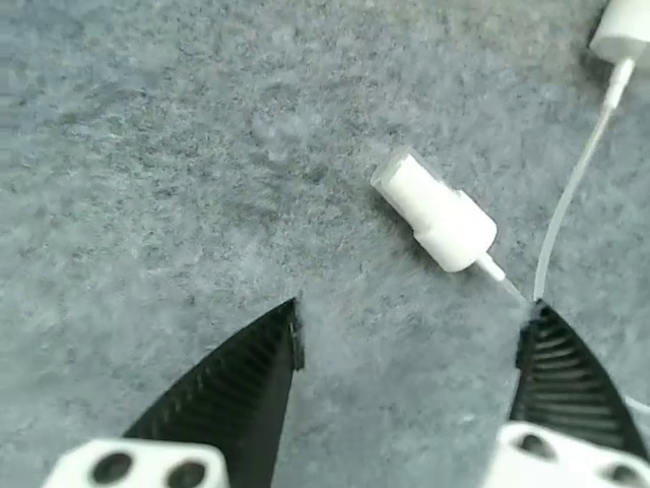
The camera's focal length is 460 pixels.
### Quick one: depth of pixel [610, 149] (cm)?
The depth is 17.2cm.

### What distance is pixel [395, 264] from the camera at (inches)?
Approximately 6.8in.

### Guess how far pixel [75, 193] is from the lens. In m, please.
About 0.156m.

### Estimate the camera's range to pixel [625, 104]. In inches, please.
Approximately 6.6in.

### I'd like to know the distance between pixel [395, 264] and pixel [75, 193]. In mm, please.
They're about 115mm apart.

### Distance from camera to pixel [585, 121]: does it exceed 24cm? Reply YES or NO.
NO

